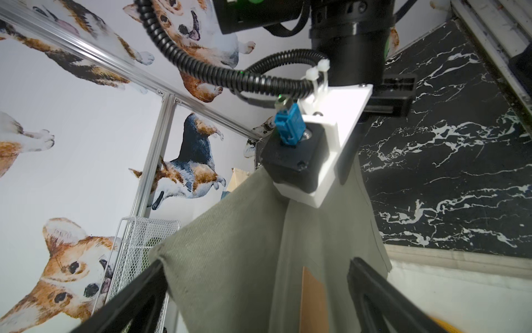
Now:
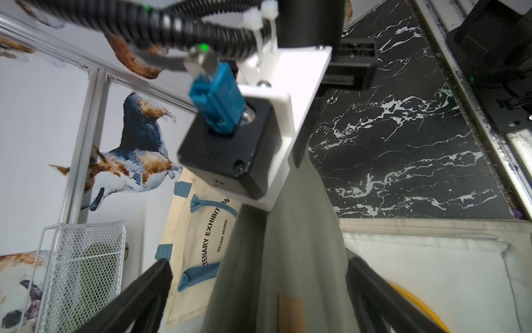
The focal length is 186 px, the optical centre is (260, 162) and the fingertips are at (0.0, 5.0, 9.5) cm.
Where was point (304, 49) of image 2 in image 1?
[349, 87]
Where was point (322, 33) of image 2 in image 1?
[364, 74]
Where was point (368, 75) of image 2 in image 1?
[405, 105]
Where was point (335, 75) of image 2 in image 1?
[376, 105]
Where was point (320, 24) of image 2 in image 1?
[363, 68]
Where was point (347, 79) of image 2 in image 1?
[387, 109]
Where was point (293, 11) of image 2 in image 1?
[341, 60]
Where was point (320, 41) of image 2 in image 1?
[362, 80]
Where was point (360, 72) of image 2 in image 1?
[398, 103]
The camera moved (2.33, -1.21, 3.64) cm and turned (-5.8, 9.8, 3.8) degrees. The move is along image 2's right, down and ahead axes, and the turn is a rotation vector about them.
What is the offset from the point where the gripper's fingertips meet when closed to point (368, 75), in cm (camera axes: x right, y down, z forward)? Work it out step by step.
Match in image 1: (405, 105)
Lens distortion: small
With the camera's turn undone = (405, 105) rotated by (5.8, -9.8, -3.8) degrees = (359, 83)
Disparity in x = 359 - 368 = -9 px, too small to triangulate
Estimated depth ≈ 10.7 cm
Right of the camera ≈ 6.2 cm
Down from the camera ≈ -4.7 cm
From the fingertips = (right, down, depth) - fingertips = (6.2, -4.7, 10.7) - (0.0, 5.0, 9.5) = (6.2, -9.7, 1.2) cm
Would closing now pinch that exact spot? no
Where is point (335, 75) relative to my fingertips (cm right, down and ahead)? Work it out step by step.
Match in image 1: (376, 105)
Lens distortion: small
With the camera's turn undone = (376, 105) rotated by (5.8, -9.8, -3.8) degrees = (335, 83)
Disparity in y = 83 - 75 = 8 px, too small to triangulate
Estimated depth ≈ 11.2 cm
Right of the camera ≈ 4.5 cm
Down from the camera ≈ -4.9 cm
From the fingertips = (right, down, depth) - fingertips = (4.5, -4.9, 11.2) - (0.0, 5.0, 9.5) = (4.5, -9.9, 1.7) cm
Would closing now pinch that exact spot? no
